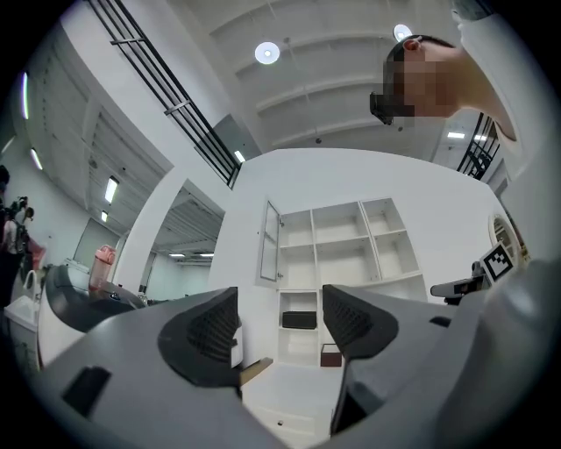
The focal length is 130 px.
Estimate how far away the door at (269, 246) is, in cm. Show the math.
True size ~ 54.9 cm
Edges: (268, 280), (272, 205)
Size in the image = sqrt((272 - 268)**2 + (280 - 205)**2) = 75 px
Distance from the camera = focal length * true size / size in the image = 130 * 54.9 / 75 = 95.2 cm
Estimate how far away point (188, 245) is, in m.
3.862
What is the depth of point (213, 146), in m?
2.167
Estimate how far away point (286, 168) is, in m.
1.974
